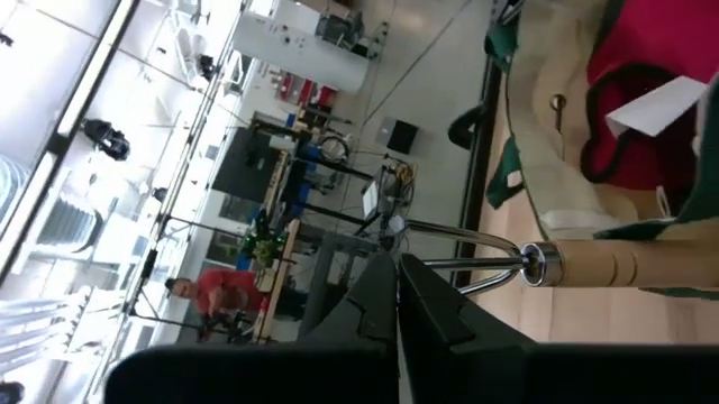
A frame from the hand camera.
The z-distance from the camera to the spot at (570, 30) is 9.0 inches.
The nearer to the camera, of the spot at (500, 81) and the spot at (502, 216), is the spot at (502, 216).
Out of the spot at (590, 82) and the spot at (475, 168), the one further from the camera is the spot at (475, 168).
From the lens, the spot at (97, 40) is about 86.4 inches away.
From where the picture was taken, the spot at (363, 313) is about 2.7 inches away.
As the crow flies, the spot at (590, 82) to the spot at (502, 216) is 9.1 inches.
